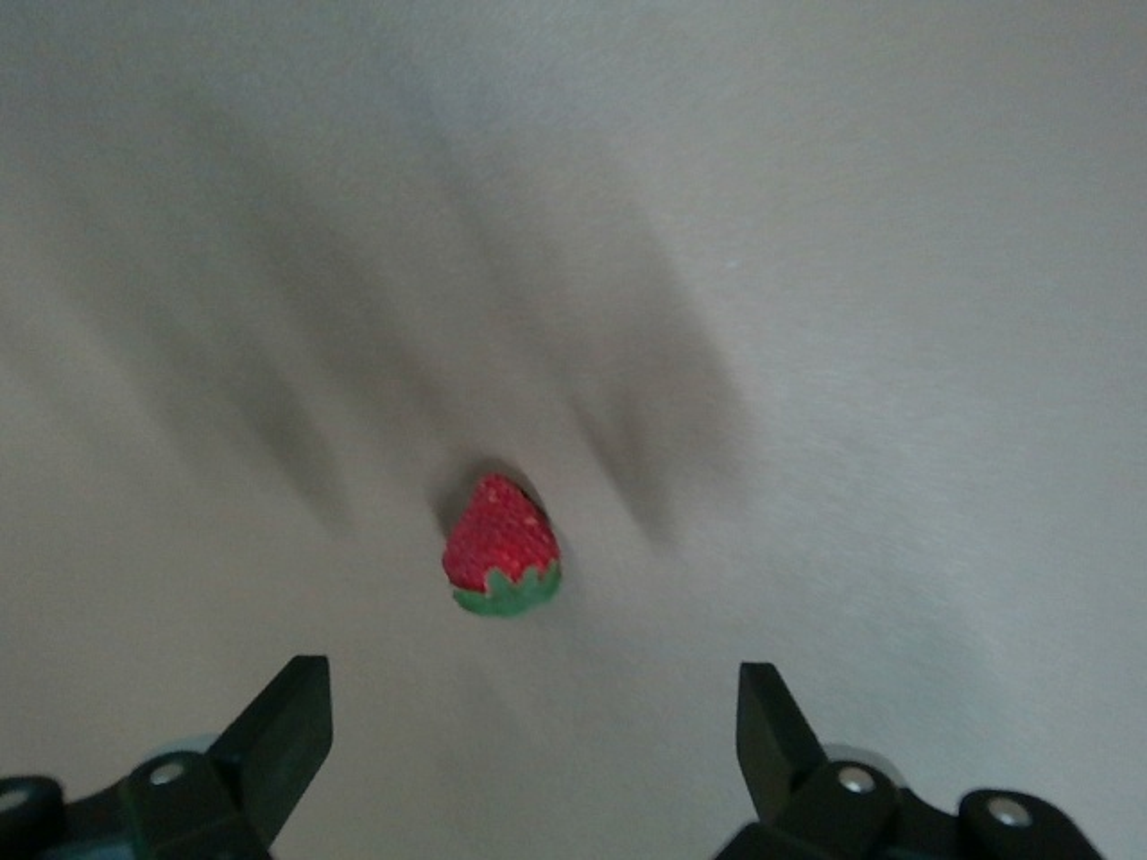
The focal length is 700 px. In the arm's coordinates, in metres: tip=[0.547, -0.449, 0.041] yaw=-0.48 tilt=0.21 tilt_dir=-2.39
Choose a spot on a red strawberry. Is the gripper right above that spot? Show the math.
Red strawberry: pixel (499, 559)
Where the gripper would land: (555, 599)
Gap right in the image ≈ -0.013 m
Gap up in the image ≈ 0.021 m
Image right, in the arm's axes = (cos(yaw), sin(yaw)) = (cos(-0.48), sin(-0.48)) = (0.887, -0.462)
Image up, in the arm's axes = (-sin(yaw), cos(yaw)) = (0.462, 0.887)
Move = gap right * image right + gap up * image up = -0.013 * (0.887, -0.462) + 0.021 * (0.462, 0.887) = (-0.002, 0.025) m
Goal = tip + move = (0.547, -0.449) + (-0.002, 0.025) = (0.545, -0.424) m
Distance to move = sqrt((-0.002)^2 + 0.025^2) = 0.025 m
Lined up (within 0.02 m)? 0.025 >= 0.02, so no
